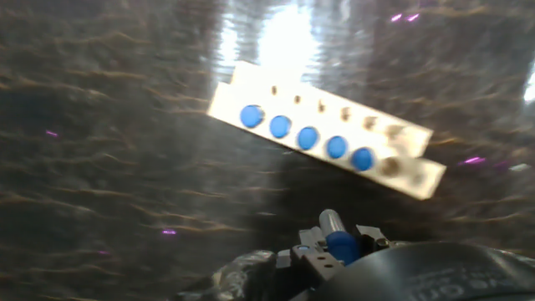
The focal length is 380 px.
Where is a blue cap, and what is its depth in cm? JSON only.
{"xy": [307, 138], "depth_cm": 34.8}
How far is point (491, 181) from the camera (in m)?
0.458
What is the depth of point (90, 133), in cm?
46.3
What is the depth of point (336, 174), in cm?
46.4
